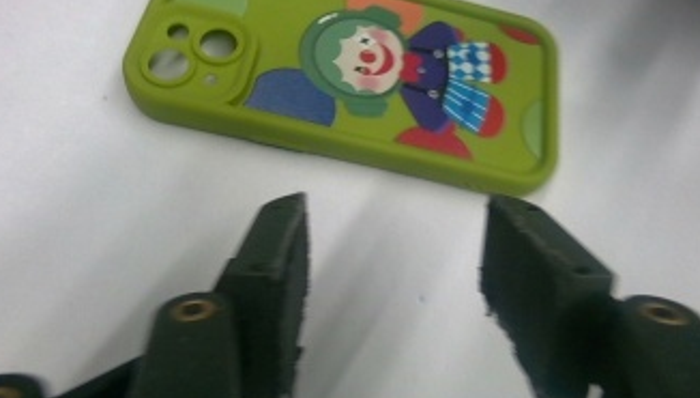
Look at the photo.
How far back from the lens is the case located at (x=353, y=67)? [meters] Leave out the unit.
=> 0.166
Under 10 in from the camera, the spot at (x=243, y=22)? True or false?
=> True.
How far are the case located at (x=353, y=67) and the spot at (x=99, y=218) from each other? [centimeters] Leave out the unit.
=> 9.7
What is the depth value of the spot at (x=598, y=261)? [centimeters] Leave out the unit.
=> 7.4
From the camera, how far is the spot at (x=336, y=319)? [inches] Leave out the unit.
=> 5.7
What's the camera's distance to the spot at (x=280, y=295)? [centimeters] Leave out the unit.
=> 7.2
